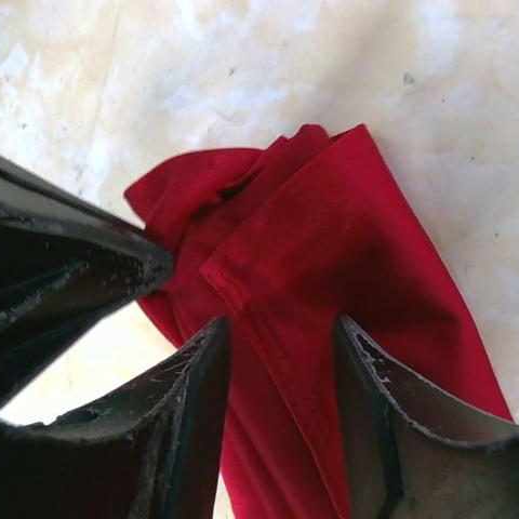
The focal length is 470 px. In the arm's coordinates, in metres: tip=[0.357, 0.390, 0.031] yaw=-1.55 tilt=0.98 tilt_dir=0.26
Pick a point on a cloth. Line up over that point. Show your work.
Cloth: pixel (285, 224)
Where the gripper would land: (288, 326)
Offset right in the image ~ 0.001 m
Offset up in the image ~ 0.033 m
Image right, in the arm's axes = (cos(yaw), sin(yaw)) = (cos(-1.55), sin(-1.55)) = (0.021, -1.000)
Image up, in the arm's axes = (-sin(yaw), cos(yaw)) = (1.000, 0.021)
Move = offset right * image right + offset up * image up = 0.001 * (0.021, -1.000) + 0.033 * (1.000, 0.021) = (0.033, 0.000) m
New position = tip + move = (0.357, 0.390) + (0.033, 0.000) = (0.390, 0.390) m
Distance to move = sqrt(0.033**2 + 0.000**2) = 0.033 m
Lined up before moving (within 0.02 m)? 0.033 >= 0.02, so no
